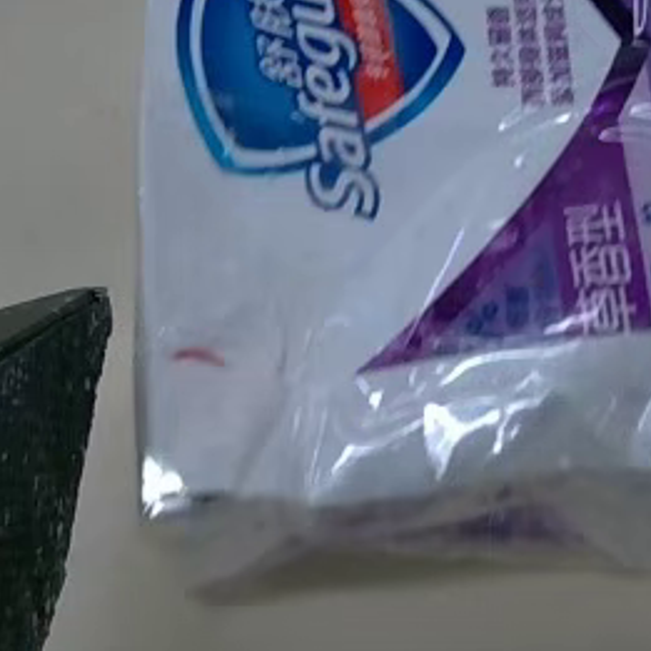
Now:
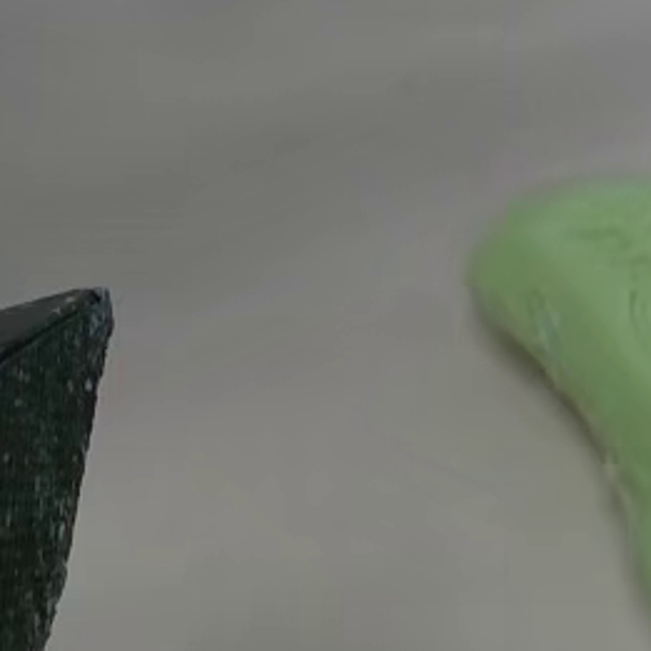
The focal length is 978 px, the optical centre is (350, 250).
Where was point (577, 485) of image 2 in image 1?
hidden
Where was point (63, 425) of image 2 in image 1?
on the gripper
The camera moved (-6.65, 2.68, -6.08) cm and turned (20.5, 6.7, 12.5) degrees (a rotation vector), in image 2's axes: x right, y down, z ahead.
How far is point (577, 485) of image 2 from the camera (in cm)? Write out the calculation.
Same point in image 1: hidden, so can't triangulate
Depth ≈ 17.3 cm
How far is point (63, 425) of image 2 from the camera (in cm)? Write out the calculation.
Same point in image 1: it moves with the camera, so can't triangulate
Depth ≈ 8.8 cm
